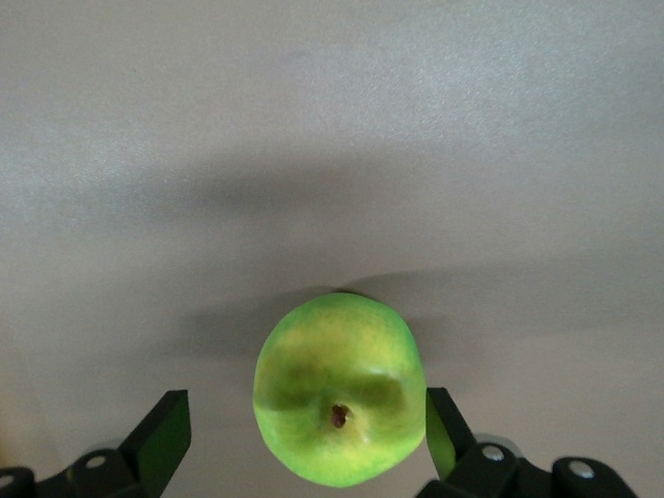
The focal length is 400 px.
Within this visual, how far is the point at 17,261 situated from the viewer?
228 millimetres

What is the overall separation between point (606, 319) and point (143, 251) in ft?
0.82

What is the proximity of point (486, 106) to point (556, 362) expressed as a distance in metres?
0.14

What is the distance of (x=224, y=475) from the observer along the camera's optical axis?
258 mm

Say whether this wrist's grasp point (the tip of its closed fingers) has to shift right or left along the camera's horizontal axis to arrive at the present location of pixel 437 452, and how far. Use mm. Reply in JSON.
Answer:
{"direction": "right", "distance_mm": 45}

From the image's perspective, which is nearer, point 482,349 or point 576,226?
point 576,226

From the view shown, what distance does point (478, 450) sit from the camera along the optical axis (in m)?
0.11

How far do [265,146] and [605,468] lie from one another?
17.6 cm

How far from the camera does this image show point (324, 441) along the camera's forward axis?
0.527ft

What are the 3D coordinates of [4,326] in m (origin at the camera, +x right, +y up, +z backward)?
(-0.199, -0.046, -0.241)

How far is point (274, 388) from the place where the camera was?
15.9 cm

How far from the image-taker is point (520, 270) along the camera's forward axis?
0.20 meters

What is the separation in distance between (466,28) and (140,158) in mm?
168

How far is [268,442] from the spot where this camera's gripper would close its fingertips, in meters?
0.03

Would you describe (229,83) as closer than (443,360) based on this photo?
Yes

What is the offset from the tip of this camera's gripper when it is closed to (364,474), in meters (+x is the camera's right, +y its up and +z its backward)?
(0.023, -0.032, 0.000)

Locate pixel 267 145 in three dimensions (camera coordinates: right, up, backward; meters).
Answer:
(-0.033, 0.052, -0.198)

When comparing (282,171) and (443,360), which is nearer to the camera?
(282,171)

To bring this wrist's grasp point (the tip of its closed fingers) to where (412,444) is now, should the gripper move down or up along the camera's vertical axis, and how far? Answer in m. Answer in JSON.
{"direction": "down", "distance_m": 0.021}

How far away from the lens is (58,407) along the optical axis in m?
0.25

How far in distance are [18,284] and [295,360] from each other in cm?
18.5

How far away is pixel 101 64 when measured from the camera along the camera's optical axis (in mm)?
194

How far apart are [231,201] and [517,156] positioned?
0.465 feet

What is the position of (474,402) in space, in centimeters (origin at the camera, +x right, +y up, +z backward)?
(8.0, -8.6, -22.7)

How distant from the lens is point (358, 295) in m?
0.22
